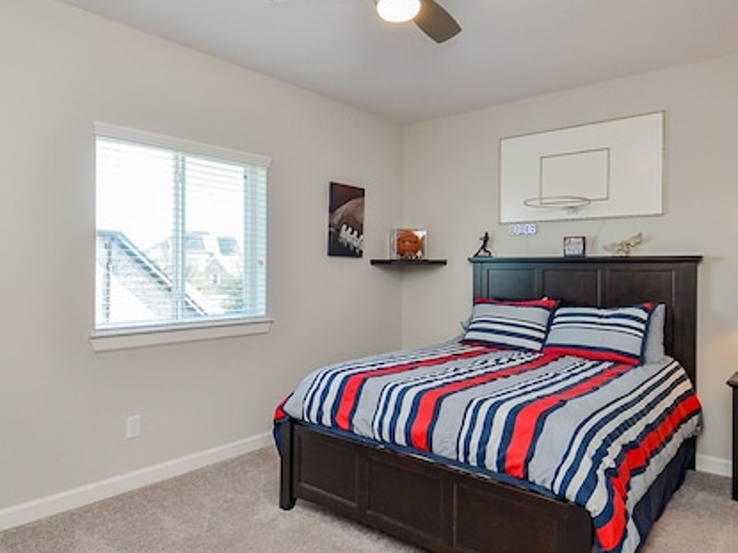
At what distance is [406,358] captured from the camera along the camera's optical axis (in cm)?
325

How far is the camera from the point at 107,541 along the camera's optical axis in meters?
2.46

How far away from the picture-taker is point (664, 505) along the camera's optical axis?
115 inches

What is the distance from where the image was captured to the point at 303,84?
3.98 metres

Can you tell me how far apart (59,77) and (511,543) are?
2992mm

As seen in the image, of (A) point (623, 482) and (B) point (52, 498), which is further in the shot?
(B) point (52, 498)

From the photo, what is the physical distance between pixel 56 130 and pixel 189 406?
1711 millimetres

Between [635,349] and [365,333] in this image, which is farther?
[365,333]

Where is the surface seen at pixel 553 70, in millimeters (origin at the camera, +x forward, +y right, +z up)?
(3737, 1198, 1336)

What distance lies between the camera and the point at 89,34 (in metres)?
2.92

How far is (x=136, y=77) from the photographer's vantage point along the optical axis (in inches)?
123

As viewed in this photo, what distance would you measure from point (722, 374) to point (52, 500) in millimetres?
3936

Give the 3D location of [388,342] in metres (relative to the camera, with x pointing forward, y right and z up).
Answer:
(4.93, 0.17, -0.59)

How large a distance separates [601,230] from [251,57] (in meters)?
2.64

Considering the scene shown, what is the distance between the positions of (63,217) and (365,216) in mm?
2419

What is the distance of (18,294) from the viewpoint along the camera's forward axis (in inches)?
104

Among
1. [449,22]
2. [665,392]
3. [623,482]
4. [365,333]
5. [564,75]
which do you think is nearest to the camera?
[623,482]

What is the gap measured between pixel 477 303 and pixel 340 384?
6.05 ft

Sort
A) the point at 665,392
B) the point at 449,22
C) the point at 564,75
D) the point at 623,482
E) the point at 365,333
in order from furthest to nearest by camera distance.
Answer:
the point at 365,333 → the point at 564,75 → the point at 665,392 → the point at 449,22 → the point at 623,482

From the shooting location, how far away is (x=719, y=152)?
11.7ft

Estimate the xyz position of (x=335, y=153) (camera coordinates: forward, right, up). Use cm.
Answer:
(438, -27, 95)

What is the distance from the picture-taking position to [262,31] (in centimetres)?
311

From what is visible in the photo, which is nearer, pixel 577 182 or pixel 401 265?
pixel 577 182
